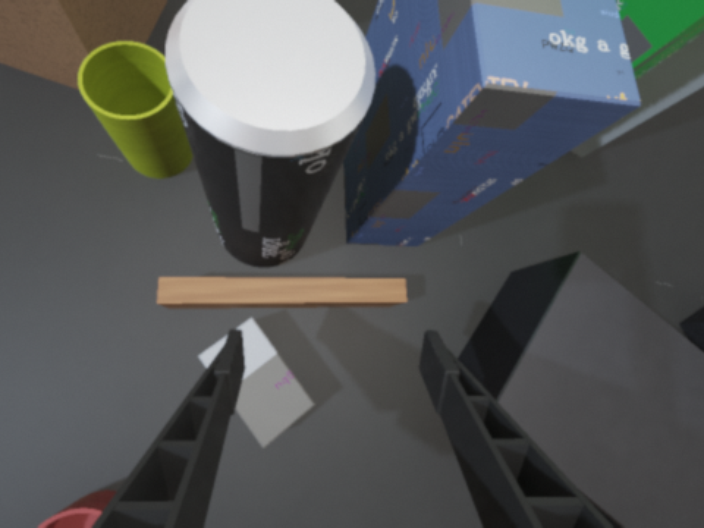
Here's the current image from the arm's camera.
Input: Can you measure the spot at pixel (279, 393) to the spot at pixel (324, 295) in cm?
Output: 5 centimeters.
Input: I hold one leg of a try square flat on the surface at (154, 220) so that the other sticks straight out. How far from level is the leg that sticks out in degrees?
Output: 90 deg.
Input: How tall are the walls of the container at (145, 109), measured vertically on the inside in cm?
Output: 6 centimeters.
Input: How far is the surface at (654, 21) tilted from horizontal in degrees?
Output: 90 deg.
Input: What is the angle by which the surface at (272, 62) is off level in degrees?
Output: 0 deg.
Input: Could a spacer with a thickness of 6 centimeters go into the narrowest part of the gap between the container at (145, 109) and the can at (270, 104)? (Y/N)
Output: N.
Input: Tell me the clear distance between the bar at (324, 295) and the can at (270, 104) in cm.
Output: 1 centimeter.
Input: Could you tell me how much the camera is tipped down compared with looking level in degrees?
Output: 70 deg.
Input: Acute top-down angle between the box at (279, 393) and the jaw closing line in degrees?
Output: 52 deg.
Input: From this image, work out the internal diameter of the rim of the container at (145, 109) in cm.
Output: 4 centimeters.
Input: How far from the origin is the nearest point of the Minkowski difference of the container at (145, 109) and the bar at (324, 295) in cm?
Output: 6 centimeters.
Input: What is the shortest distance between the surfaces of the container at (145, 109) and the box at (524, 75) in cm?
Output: 9 centimeters.
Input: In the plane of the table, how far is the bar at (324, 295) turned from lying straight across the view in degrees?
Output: 3 deg.
